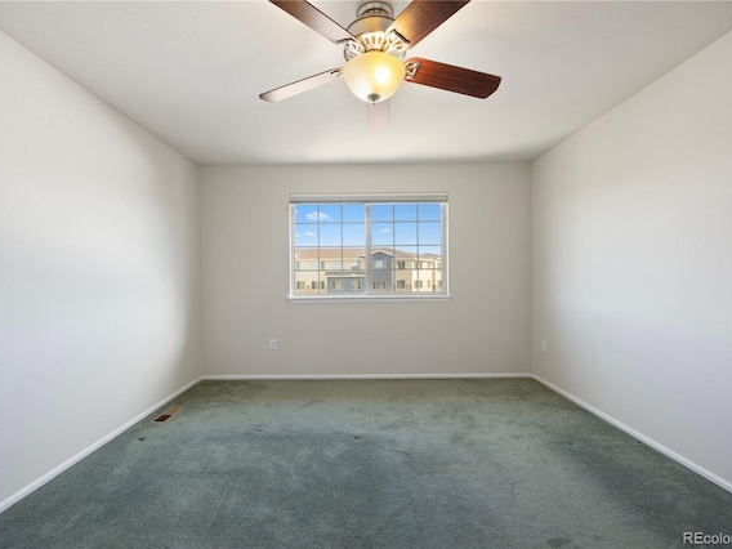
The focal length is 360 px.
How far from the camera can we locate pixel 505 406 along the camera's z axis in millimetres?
3097

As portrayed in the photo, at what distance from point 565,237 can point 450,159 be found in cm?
135

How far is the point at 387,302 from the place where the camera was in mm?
3942

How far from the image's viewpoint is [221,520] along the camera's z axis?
1647 mm

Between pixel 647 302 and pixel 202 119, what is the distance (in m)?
3.42

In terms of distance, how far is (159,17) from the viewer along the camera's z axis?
5.39ft

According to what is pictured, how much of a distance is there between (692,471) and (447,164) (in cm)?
311

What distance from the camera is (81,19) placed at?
1.65 meters

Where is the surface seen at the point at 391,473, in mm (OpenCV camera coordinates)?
(142, 1146, 2059)

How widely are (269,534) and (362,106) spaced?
100 inches

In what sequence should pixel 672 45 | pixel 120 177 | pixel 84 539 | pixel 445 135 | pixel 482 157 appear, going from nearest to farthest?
pixel 84 539 < pixel 672 45 < pixel 120 177 < pixel 445 135 < pixel 482 157

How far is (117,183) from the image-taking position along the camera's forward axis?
8.39 feet

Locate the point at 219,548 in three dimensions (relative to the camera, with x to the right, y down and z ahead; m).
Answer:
(-0.61, 1.15, 1.48)

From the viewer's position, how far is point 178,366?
3.39 metres

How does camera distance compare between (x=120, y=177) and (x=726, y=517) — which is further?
(x=120, y=177)

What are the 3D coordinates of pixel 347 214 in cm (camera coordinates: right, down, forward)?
(-22, -68, 403)

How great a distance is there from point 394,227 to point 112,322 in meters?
2.79

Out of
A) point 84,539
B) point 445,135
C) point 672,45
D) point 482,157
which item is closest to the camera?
point 84,539

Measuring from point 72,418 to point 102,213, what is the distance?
1324 mm

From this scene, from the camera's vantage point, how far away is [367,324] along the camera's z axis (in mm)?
3934

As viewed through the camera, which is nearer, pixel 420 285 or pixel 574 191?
pixel 574 191

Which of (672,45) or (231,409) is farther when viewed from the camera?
(231,409)

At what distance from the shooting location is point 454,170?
3.94 m
